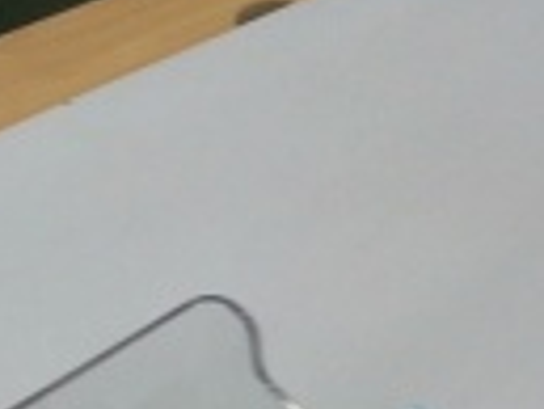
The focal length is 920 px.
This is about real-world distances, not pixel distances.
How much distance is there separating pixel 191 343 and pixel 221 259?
15.2 centimetres

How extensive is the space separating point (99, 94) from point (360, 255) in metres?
0.156

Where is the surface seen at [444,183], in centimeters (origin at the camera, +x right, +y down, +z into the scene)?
(7.4, -0.9, 40.6)

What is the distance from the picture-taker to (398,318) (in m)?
0.346

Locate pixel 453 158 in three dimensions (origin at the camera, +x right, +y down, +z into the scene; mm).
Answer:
(80, -20, 420)

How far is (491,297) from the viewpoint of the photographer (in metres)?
0.358

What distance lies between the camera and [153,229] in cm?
37.5

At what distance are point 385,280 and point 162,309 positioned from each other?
8.8cm

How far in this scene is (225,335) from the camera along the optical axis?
21.2cm

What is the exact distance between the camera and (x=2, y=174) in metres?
0.394

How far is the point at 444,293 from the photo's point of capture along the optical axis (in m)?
0.358

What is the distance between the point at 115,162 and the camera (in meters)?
0.405

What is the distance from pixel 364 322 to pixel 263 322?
0.038 metres

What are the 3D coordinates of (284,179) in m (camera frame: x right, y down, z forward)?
(0.005, -0.011, 0.402)

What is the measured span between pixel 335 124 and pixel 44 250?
0.151 m

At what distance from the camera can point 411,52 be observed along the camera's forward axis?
48.2cm

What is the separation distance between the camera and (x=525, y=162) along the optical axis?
0.420 metres
